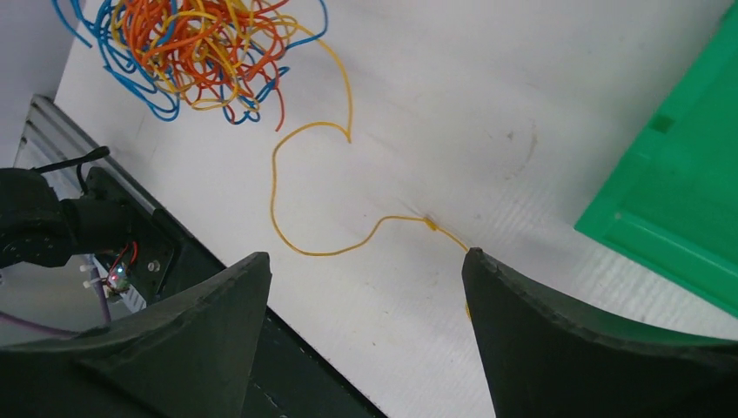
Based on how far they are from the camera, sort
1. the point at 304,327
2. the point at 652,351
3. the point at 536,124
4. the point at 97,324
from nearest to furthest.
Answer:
1. the point at 652,351
2. the point at 536,124
3. the point at 304,327
4. the point at 97,324

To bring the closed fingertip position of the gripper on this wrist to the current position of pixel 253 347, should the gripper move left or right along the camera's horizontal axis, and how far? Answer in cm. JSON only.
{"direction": "left", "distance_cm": 3.8}

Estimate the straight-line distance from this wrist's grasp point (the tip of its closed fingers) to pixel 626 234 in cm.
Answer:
14.8

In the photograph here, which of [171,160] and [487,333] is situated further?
[171,160]

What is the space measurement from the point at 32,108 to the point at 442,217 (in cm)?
67.1

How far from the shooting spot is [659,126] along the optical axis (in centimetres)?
15.9

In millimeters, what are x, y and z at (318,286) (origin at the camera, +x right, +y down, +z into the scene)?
(-42, 69, 330)

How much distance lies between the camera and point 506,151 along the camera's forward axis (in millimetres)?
264

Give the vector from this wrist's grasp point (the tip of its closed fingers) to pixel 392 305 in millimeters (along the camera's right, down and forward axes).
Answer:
(22, 60, 149)

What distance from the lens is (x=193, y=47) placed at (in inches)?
6.64

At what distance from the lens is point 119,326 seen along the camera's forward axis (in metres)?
0.078

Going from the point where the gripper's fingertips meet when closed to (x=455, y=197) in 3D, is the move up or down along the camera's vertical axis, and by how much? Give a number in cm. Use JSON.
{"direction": "up", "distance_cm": 2.6}

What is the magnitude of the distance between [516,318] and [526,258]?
0.175m

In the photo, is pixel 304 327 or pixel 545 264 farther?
pixel 304 327

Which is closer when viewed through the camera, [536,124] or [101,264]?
[536,124]

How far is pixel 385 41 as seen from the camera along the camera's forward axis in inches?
12.09

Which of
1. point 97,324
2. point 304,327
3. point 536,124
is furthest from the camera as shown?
point 97,324

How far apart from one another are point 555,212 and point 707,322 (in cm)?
10.1

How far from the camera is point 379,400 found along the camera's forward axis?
0.301m

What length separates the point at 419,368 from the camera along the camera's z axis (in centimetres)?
28.7

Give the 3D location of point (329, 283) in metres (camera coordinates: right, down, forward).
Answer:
(-0.032, 0.066, 0.325)

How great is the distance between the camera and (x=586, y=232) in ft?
0.694

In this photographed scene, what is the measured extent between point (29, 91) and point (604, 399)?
791 mm

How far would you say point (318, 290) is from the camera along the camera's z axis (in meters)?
0.330

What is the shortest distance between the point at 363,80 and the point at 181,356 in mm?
277

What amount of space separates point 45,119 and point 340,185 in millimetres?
535

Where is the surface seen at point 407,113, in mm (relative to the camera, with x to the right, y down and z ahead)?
(33, -75, 297)
